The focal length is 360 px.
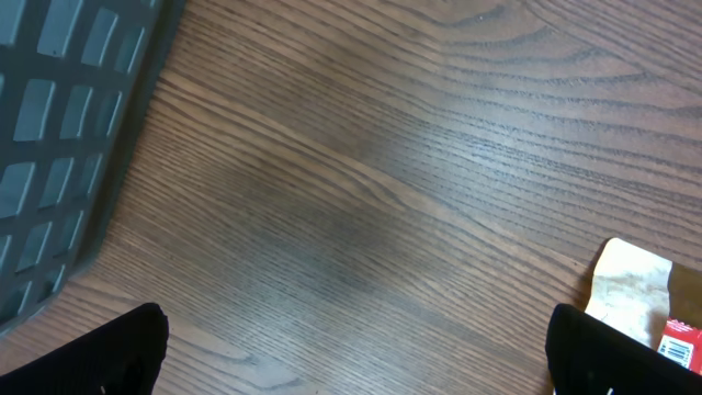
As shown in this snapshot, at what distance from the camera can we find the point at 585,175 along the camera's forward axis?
223 mm

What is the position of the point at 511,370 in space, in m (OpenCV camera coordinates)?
(0.110, 0.119, 0.245)

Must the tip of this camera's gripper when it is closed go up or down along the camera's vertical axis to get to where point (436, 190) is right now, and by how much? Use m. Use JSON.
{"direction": "up", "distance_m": 0.039}

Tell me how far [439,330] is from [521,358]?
0.195ft

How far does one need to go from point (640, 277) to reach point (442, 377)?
14.6 centimetres

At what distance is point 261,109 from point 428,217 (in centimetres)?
13.1

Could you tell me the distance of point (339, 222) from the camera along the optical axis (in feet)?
0.787

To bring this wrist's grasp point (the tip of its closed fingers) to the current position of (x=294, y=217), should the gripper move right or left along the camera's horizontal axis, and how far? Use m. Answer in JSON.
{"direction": "left", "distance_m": 0.039}

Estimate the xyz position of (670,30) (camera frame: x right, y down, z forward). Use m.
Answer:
(0.186, -0.099, 0.207)

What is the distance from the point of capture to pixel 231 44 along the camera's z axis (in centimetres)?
22.9

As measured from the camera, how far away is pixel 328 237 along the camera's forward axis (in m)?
0.242

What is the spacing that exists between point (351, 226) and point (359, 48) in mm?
114

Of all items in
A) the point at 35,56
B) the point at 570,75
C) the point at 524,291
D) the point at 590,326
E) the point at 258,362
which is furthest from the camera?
the point at 258,362

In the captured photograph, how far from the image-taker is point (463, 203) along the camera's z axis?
0.231 m

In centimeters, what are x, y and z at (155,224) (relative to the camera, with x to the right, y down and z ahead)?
(-14.0, 1.8, 25.1)

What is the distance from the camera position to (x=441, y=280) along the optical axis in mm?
240

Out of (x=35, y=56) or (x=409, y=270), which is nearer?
(x=35, y=56)

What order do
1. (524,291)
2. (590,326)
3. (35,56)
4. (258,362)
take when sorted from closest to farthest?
(590,326) < (35,56) < (524,291) < (258,362)

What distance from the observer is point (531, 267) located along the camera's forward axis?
23.4 centimetres

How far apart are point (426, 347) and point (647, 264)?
0.502 feet

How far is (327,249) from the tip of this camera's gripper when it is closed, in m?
0.149

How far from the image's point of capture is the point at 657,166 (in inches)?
8.60

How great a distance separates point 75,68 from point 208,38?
3.70 inches

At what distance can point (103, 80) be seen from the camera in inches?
6.81

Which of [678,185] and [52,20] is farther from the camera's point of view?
[678,185]

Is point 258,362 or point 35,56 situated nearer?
point 35,56

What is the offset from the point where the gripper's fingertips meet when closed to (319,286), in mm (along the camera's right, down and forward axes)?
(-22, 28, 153)
